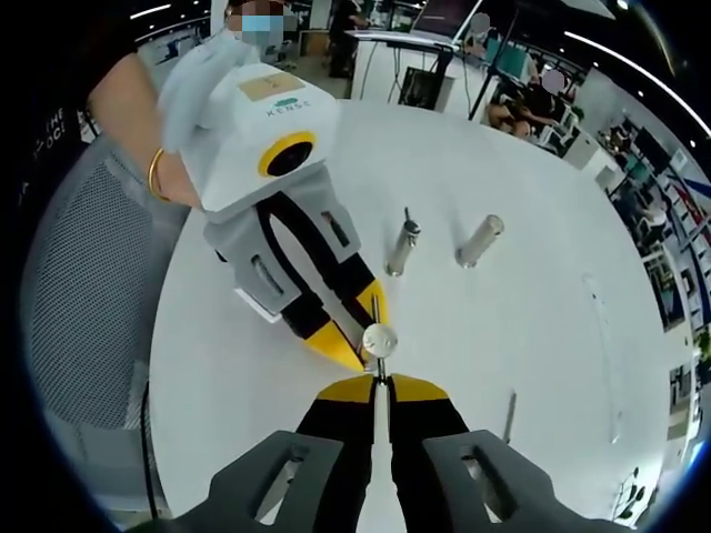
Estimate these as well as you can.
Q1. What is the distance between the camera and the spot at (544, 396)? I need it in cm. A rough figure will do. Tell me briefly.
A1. Close to 17 centimetres.

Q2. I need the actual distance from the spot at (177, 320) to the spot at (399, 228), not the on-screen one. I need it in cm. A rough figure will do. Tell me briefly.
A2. ~25 centimetres

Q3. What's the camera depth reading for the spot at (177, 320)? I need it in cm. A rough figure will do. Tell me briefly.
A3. Its depth is about 16 centimetres.

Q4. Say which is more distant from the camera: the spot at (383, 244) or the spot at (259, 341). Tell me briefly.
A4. I'd go with the spot at (383, 244).

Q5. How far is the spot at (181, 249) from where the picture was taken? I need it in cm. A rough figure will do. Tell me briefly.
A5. The spot at (181, 249) sits about 20 centimetres away.

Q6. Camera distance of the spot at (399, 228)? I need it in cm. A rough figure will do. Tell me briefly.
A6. Depth: 25 centimetres.

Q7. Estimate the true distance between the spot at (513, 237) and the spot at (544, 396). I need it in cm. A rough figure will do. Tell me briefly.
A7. My estimate is 21 centimetres.

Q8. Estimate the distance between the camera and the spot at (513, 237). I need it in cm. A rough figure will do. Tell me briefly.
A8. It's roughly 28 centimetres from the lens.

